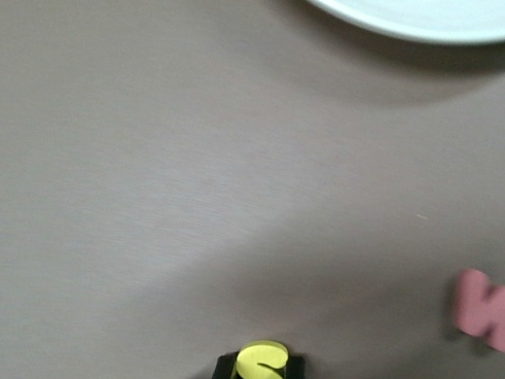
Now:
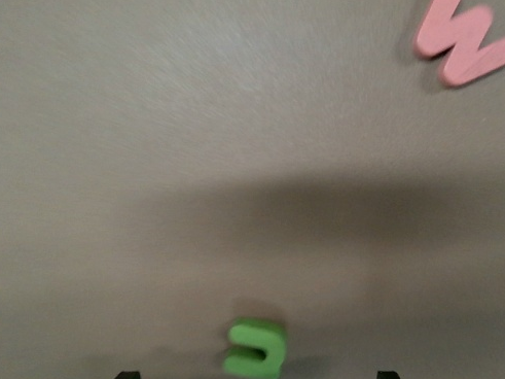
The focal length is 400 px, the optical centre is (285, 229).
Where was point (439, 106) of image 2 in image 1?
[496, 370]
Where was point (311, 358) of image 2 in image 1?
out of view
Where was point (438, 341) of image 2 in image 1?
out of view
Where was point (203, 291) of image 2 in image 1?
out of view
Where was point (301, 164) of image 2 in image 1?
out of view
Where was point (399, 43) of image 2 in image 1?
[443, 328]
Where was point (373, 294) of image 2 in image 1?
out of view
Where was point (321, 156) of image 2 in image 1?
out of view
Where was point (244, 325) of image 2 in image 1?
out of view
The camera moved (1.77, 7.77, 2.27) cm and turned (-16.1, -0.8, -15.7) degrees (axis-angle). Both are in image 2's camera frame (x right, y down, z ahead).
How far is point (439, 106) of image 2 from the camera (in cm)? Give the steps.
In image 1: (496, 370)
Lens distortion: small
Corrected for the turn = (496, 370) rotated by (16.1, 0.8, 15.7) degrees = (459, 302)
Parallax in y = 302 - 106 = 196 px
Pixels from centre = 302 - 229 = 73 px
Depth = (focal length * move down - pixels from centre * move ahead) / parallax = (400 * 7.77 - 73 * 2.27) / 196 = (3108 - 165.71) / 196 = 2942.29 / 196 = 15.0 cm
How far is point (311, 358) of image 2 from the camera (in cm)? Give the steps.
In image 1: out of view, so can't triangulate
Estimated depth ~ 17.4 cm
